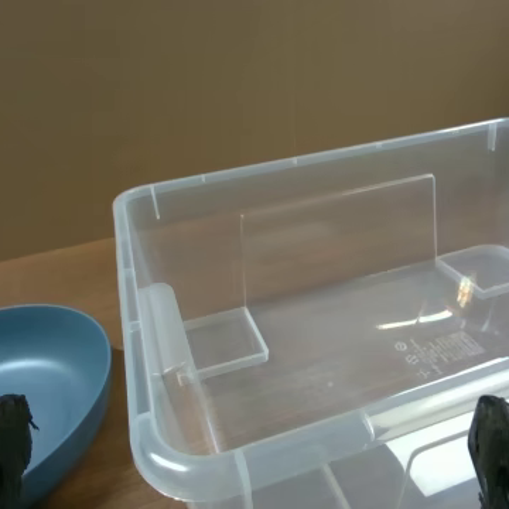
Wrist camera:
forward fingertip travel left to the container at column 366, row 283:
0.322 meters
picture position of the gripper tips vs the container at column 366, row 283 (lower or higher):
lower
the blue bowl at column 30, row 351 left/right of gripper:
left
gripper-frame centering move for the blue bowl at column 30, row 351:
left by 0.190 meters / down by 0.173 meters
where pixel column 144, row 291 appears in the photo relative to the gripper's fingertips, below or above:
above
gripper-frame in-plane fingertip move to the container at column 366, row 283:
right by 0.111 meters / down by 0.151 meters
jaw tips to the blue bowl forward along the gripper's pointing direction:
0.243 meters
